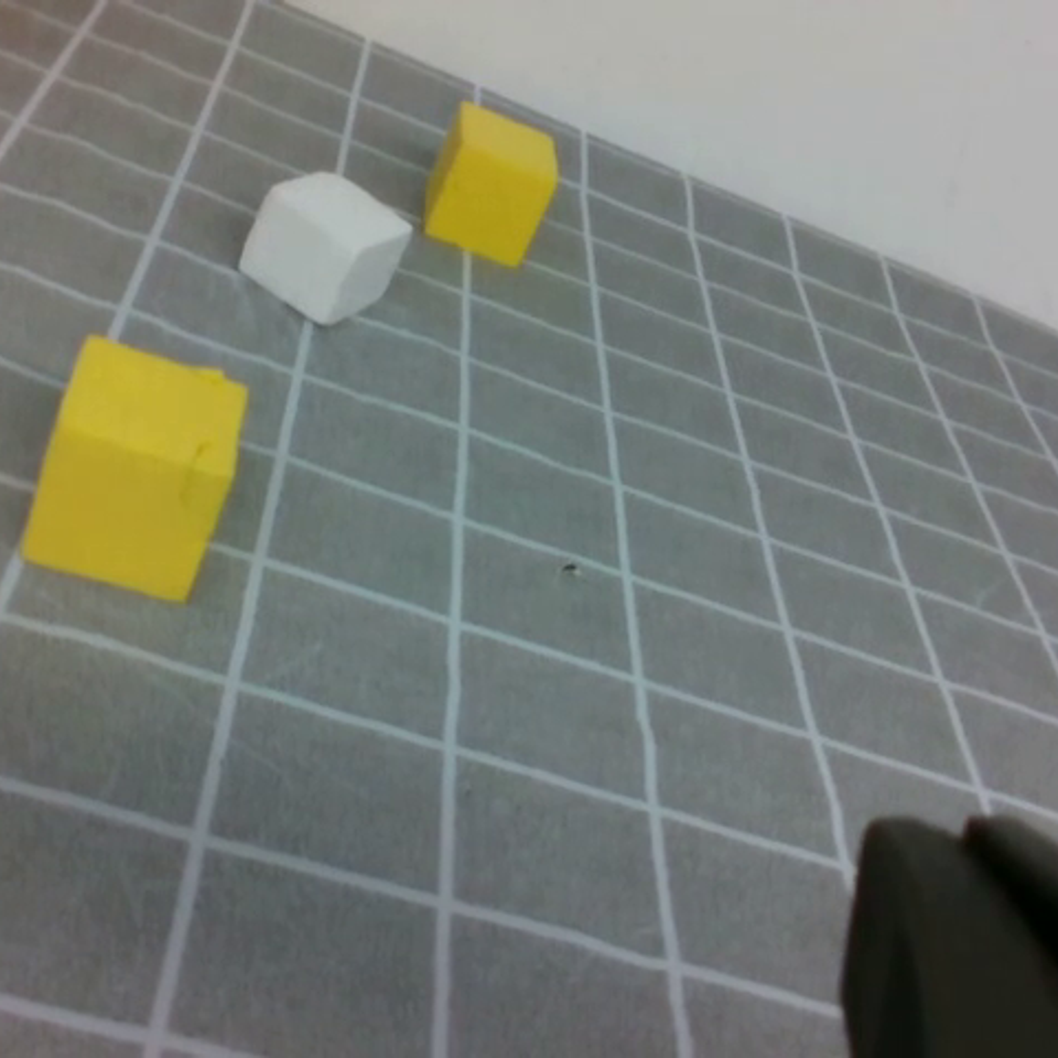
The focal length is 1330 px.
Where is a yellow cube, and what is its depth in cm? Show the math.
Location: (137, 470)
Endpoints: (106, 580), (170, 360)
Span in pixels = sqrt((170 - 106)^2 + (580 - 360)^2) = 229 px
Actual span: about 4.7 cm
Depth = focal length * actual span / span in pixels = 1330 * 4.7 / 229 = 27.3 cm
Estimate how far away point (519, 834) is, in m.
0.27
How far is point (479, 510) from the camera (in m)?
0.34
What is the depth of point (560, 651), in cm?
31.3
